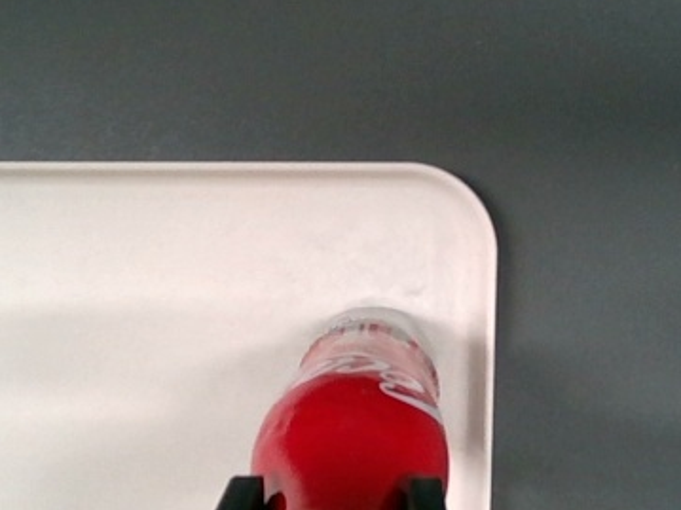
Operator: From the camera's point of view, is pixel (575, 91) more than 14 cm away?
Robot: Yes
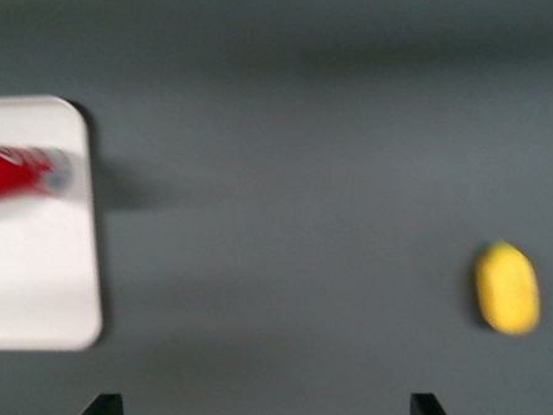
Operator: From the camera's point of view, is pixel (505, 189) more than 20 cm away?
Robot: Yes
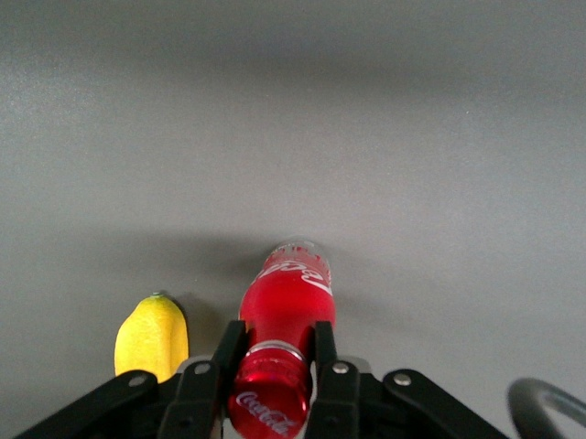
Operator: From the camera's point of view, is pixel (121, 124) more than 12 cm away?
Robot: Yes
